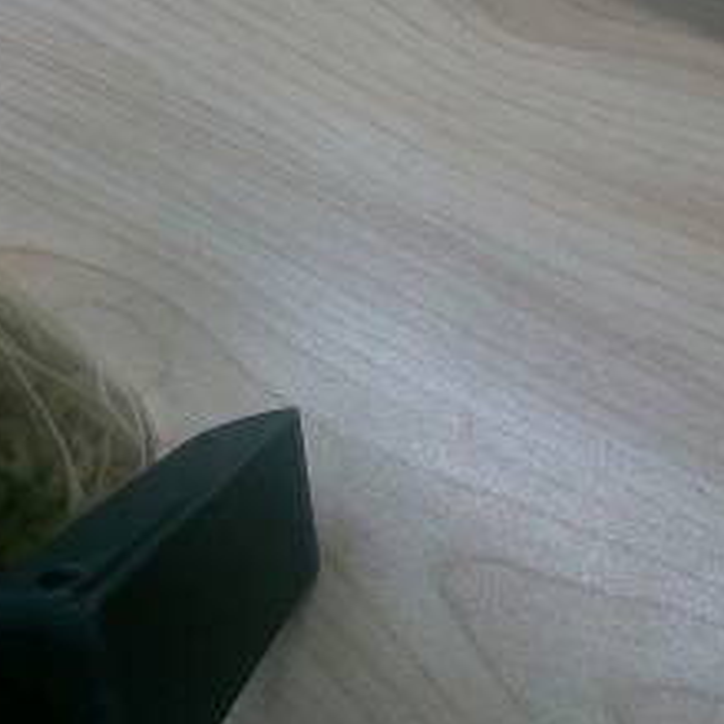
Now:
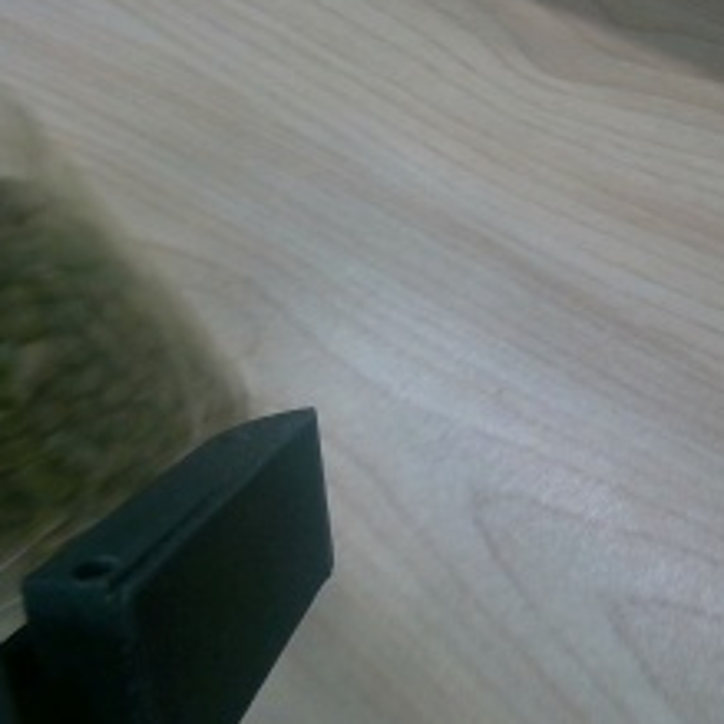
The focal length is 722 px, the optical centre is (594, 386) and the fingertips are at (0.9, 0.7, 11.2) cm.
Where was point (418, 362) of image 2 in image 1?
[366, 389]
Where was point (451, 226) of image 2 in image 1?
[404, 220]
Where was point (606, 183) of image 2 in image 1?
[588, 164]
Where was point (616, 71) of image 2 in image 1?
[595, 30]
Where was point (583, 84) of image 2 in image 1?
[557, 46]
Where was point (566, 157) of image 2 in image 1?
[540, 133]
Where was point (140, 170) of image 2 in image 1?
[24, 159]
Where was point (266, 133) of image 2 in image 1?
[178, 112]
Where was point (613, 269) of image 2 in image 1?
[600, 268]
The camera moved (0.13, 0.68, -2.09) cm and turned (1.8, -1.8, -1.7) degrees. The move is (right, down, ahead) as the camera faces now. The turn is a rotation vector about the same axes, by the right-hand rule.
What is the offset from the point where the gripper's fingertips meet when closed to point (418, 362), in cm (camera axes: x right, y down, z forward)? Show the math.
Same point in image 1: (366, 389)
Lens distortion: small
Corrected for the turn = (366, 389) rotated by (-1.8, 1.8, 1.7) degrees = (390, 405)
Shift in y = 405 - 362 = 43 px
Pixels from centre = 405 - 386 = 19 px
Depth = (focal length * move down - pixels from centre * move ahead) / shift = (722 * 0.68 - 19 * (-2.09)) / 43 = (490.96 - (-39.71)) / 43 = 530.67 / 43 = 12.3 cm
Right of the camera = (x - centre x) * depth / focal length = (418 - 594) * 12.3 / 722 = -3.0 cm
Down from the camera = (y - centre y) * depth / focal length = (362 - 386) * 12.3 / 722 = -0.4 cm
From the fingertips = (right, down, depth) - fingertips = (-3.0, -0.4, 12.3) - (0.9, 0.7, 11.2) = (-3.9, -1.1, 1.1) cm
Between the fingers? maybe
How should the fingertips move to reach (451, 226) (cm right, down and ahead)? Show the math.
Same point in image 1: (404, 220)
Lens distortion: small
Corrected for the turn = (404, 220) rotated by (-1.8, 1.8, 1.7) degrees = (434, 240)
Shift in x = 434 - 451 = -17 px
Pixels from centre = 434 - 594 = -160 px
Depth = (focal length * move right - pixels from centre * move ahead) / shift = (722 * 0.13 - (-160) * (-2.09)) / (-17) = (93.86 - 334.4) / (-17) = -240.54 / (-17) = 14.1 cm
Right of the camera = (x - centre x) * depth / focal length = (451 - 594) * 14.1 / 722 = -2.8 cm
Down from the camera = (y - centre y) * depth / focal length = (226 - 386) * 14.1 / 722 = -3.1 cm
From the fingertips = (right, down, depth) - fingertips = (-2.8, -3.1, 14.1) - (0.9, 0.7, 11.2) = (-3.7, -3.8, 2.9) cm
Between the fingers? no
